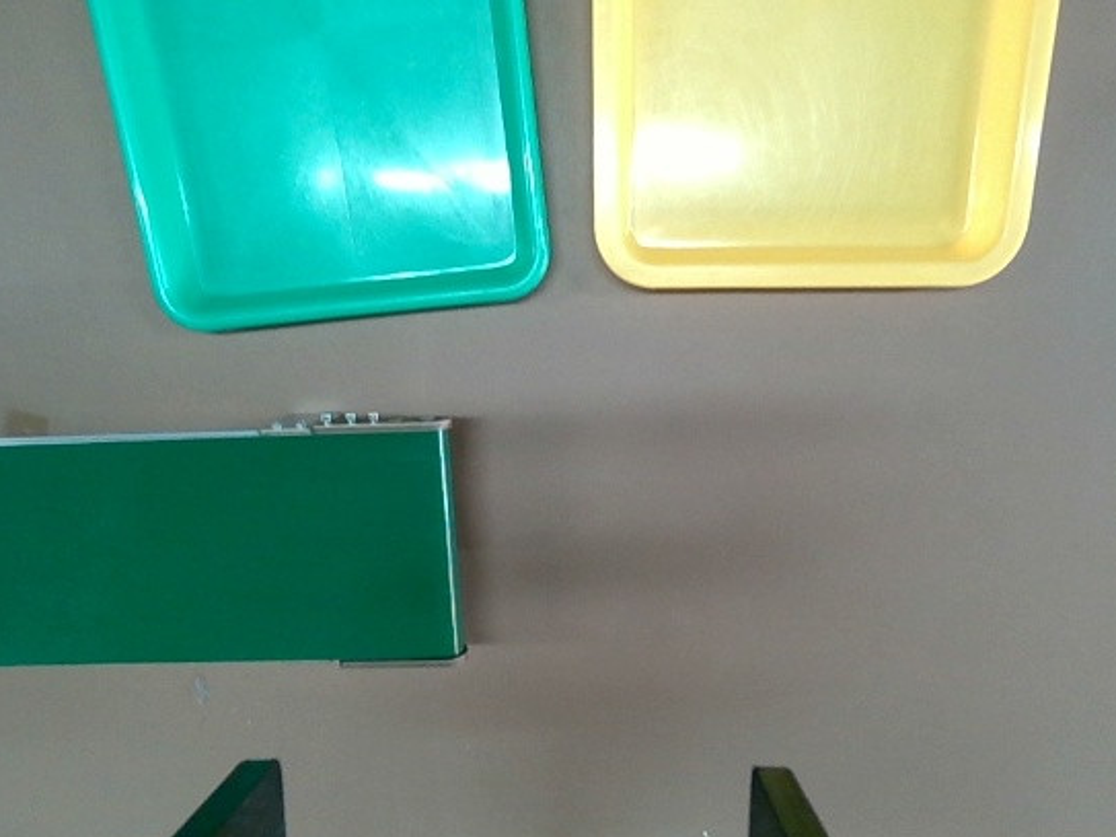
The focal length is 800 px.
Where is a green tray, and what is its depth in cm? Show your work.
Location: (331, 155)
Edge pixels: (129, 168), (535, 125)
Apparent size = sqrt((535 - 129)^2 + (168 - 125)^2) = 408 px
Physical size ≈ 25.1 cm
Depth = focal length * physical size / apparent size = 800 * 25.1 / 408 = 49.2 cm
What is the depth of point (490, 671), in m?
0.597
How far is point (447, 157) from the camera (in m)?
0.500
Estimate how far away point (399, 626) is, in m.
0.511
